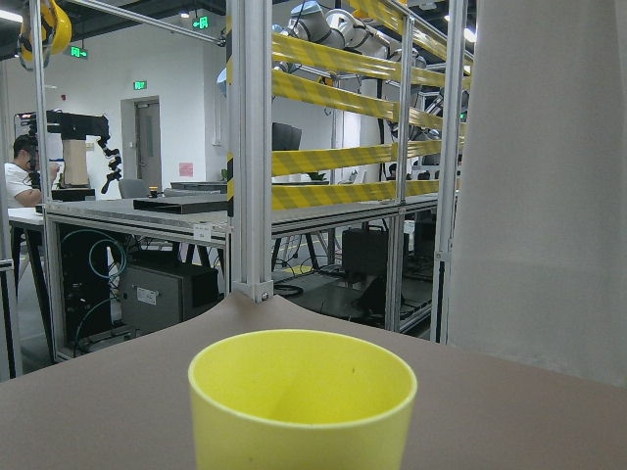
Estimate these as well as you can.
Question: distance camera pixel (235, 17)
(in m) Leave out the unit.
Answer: 0.609

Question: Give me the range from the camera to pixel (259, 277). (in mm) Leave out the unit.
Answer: 644

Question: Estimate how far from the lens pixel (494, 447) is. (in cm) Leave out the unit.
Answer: 29.9

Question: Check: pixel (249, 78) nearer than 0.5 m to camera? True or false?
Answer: false

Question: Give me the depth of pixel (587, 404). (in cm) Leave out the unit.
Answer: 35.5

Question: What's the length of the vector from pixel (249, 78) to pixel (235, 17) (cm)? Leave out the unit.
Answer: 8.3

